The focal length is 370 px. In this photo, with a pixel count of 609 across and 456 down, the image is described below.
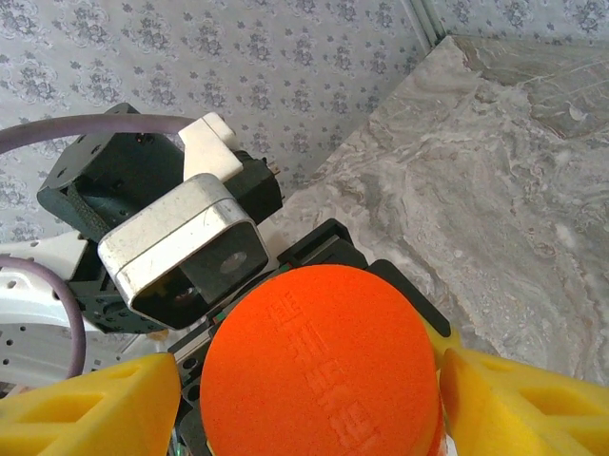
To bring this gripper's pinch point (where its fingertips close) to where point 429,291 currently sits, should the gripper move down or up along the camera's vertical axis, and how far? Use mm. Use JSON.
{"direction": "down", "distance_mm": 43}

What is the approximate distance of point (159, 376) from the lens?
8.3 cm

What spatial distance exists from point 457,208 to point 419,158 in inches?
5.03

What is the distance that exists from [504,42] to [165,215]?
71.2 centimetres

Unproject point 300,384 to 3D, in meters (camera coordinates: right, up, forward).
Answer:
(-0.001, -0.031, 0.074)

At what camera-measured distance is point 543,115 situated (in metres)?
0.500

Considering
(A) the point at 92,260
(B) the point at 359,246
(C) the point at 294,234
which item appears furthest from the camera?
(C) the point at 294,234

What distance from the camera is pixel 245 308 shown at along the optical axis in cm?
8.7

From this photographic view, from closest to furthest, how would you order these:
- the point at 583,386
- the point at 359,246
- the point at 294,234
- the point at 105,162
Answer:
the point at 583,386, the point at 105,162, the point at 359,246, the point at 294,234

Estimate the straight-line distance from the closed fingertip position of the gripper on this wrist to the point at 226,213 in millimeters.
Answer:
47

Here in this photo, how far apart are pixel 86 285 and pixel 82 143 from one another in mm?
110

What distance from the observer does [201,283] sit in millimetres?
115

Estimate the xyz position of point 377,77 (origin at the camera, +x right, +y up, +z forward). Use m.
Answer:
(0.151, 0.320, 0.783)

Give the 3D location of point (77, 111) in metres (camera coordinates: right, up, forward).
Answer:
(-0.363, 0.186, 0.585)

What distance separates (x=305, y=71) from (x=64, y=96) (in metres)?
0.412

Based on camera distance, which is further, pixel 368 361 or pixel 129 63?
pixel 129 63

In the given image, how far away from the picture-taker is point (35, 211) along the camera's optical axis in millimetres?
627

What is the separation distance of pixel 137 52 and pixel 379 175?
17.15 inches

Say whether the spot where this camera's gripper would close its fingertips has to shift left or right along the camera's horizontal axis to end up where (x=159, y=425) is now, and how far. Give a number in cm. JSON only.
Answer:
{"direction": "left", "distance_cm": 3.4}

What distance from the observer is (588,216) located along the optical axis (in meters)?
0.400

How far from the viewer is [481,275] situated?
1.433ft

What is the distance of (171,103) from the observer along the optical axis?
0.637 meters

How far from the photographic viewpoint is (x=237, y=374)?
7.8 centimetres

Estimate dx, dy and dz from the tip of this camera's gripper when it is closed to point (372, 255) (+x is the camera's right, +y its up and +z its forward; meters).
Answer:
(0.097, -0.004, 0.455)

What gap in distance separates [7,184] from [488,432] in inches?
29.17

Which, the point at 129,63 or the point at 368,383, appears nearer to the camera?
the point at 368,383

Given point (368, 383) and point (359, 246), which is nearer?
point (368, 383)
